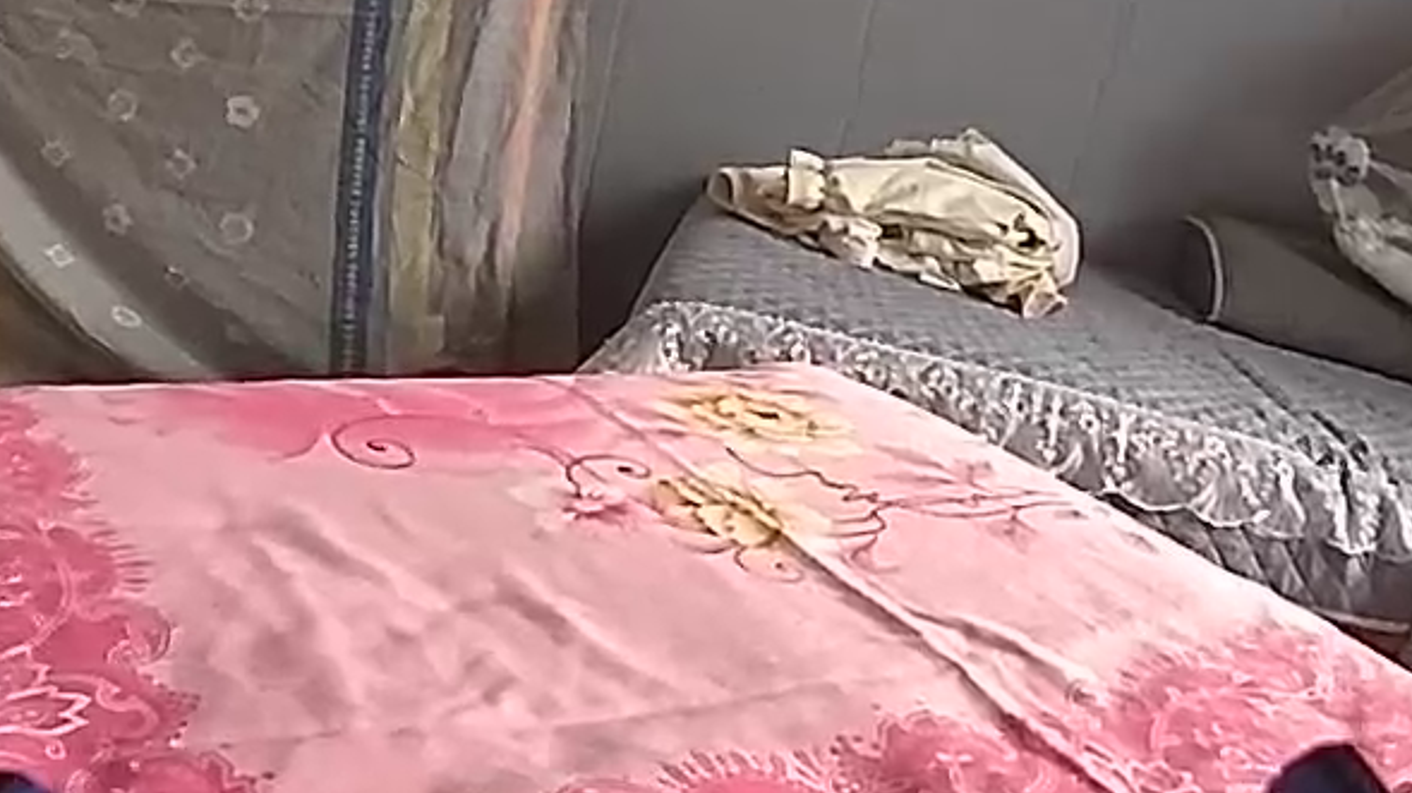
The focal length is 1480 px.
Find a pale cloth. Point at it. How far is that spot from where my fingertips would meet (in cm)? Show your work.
Where the fingertips would meet: at (670, 751), depth ≈ 13.1 cm
Pale cloth: at (952, 214), depth ≈ 195.3 cm
Forward = object depth - fingertip depth = 195.3 - 13.1 = 182.2 cm
Right of the fingertips ≈ 37.6 cm
Down from the fingertips ≈ -23.9 cm
Total distance = sqrt(forward^2 + right^2 + down^2) = sqrt(182.2^2 + 37.6^2 + (-23.9)^2) = 187.6 cm
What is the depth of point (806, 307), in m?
1.643
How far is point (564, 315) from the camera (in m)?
2.117
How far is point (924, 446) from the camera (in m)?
0.841
